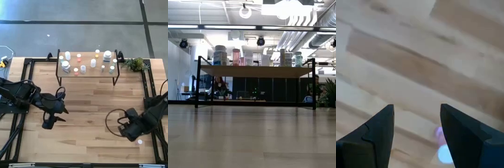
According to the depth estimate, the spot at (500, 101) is 0.263 m from the camera.
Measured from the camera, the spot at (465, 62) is 0.244 m away.
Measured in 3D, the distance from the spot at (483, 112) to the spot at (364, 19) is 0.246 m.
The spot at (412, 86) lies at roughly 0.251 m from the camera.
